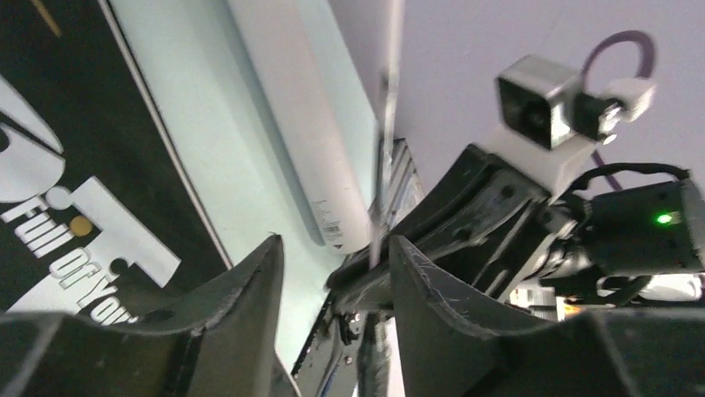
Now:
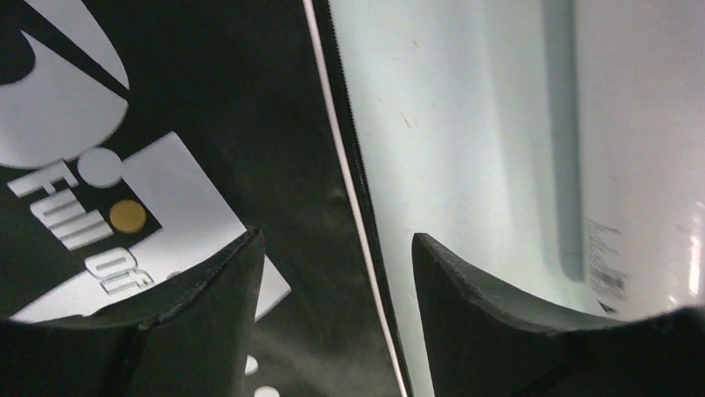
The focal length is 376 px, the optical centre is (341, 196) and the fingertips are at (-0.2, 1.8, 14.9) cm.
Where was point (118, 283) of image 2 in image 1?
[75, 275]
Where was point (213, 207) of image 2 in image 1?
[125, 216]
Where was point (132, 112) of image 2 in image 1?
[68, 166]
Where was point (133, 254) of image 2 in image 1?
[87, 251]
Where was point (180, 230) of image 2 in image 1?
[113, 232]
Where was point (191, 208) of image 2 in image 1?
[114, 218]
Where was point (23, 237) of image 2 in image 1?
[10, 251]
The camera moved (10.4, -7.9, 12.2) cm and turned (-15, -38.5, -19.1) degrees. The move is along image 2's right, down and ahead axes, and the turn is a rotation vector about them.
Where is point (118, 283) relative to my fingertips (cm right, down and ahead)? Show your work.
In image 1: (75, 275)
Lens distortion: small
Corrected for the turn = (75, 275) rotated by (15, 38.5, 19.1) degrees = (366, 132)
Disparity in x = 366 - 118 = 248 px
Pixels from centre = 366 - 341 = 25 px
Depth = (focal length * move right - pixels from centre * move ahead) / disparity = (376 * 10.4 - 25 * 12.2) / 248 = (3910.4 - 305) / 248 = 3605.4 / 248 = 14.5 cm
Right of the camera = (x - centre x) * depth / focal length = (118 - 341) * 14.5 / 376 = -8.6 cm
Down from the camera = (y - centre y) * depth / focal length = (283 - 196) * 14.5 / 376 = 3.4 cm
From the fingertips = (right, down, depth) - fingertips = (-8.6, 3.4, 14.5) - (-0.2, 1.8, 14.9) = (-8.4, 1.6, -0.4) cm
Would closing now pinch that exact spot? no
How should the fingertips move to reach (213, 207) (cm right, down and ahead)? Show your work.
In image 1: (125, 216)
Lens distortion: small
Corrected for the turn = (125, 216) rotated by (15, 38.5, 19.1) degrees = (414, 93)
Disparity in x = 414 - 213 = 201 px
Pixels from centre = 414 - 341 = 73 px
Depth = (focal length * move right - pixels from centre * move ahead) / disparity = (376 * 10.4 - 73 * 12.2) / 201 = (3910.4 - 890.6) / 201 = 3019.8 / 201 = 15.0 cm
Right of the camera = (x - centre x) * depth / focal length = (213 - 341) * 15.0 / 376 = -5.1 cm
Down from the camera = (y - centre y) * depth / focal length = (207 - 196) * 15.0 / 376 = 0.4 cm
From the fingertips = (right, down, depth) - fingertips = (-5.1, 0.4, 15.0) - (-0.2, 1.8, 14.9) = (-4.9, -1.4, 0.1) cm
Would closing now pinch that exact spot? maybe
